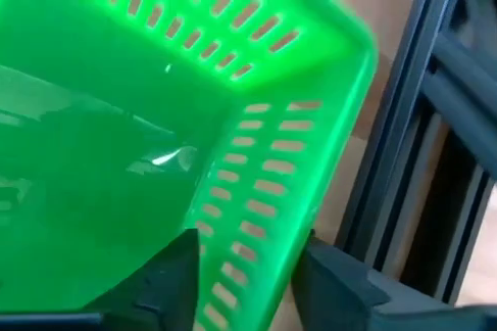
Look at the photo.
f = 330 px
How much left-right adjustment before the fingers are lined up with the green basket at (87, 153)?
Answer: Taken left-right from the claw, the green basket at (87, 153) is located 5.4 cm to the left.
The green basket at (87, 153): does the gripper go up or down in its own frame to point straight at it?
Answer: For pointing at the green basket at (87, 153), the required vertical shift in gripper coordinates is up.
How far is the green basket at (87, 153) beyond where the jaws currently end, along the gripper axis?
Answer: The remaining forward travel before the fingers are even with the green basket at (87, 153) is 1.2 cm.
